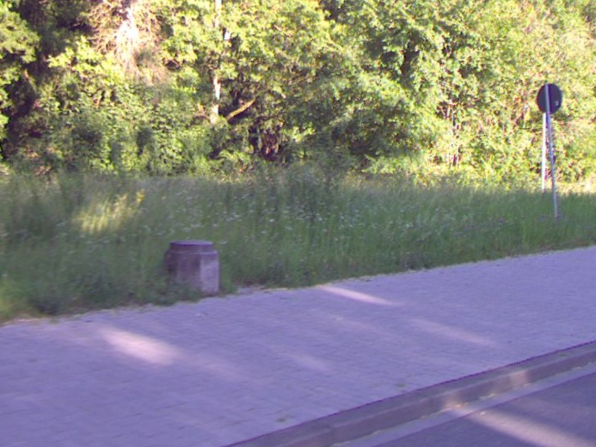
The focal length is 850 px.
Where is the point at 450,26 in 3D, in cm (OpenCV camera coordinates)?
(580, -740, 3420)

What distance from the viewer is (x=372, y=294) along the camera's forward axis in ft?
31.7

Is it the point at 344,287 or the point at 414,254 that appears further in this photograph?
the point at 414,254

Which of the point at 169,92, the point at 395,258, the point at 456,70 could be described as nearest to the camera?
the point at 395,258

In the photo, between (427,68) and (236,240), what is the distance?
24.2m

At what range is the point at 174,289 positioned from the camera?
8.67 m

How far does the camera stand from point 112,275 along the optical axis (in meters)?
8.36

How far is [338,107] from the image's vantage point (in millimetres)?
35583

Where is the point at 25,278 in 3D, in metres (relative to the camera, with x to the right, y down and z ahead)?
(-2.51, 0.50, 7.65)

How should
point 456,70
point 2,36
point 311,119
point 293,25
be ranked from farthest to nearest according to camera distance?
point 293,25
point 2,36
point 311,119
point 456,70

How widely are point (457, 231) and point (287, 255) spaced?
448 cm

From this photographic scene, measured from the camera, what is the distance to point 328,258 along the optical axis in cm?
1112

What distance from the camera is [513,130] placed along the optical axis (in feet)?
115

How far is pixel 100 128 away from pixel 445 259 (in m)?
17.6

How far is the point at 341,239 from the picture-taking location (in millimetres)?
11573

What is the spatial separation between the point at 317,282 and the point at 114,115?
64.7 ft

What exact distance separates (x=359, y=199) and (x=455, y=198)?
3.23 metres

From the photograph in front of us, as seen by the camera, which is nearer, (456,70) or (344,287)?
(344,287)

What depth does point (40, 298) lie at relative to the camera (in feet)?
24.2

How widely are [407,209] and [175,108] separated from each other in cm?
1637

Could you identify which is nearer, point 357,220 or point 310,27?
point 357,220

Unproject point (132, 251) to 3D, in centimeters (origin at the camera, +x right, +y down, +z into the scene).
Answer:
(-184, 30, 936)

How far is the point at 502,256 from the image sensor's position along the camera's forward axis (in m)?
14.1
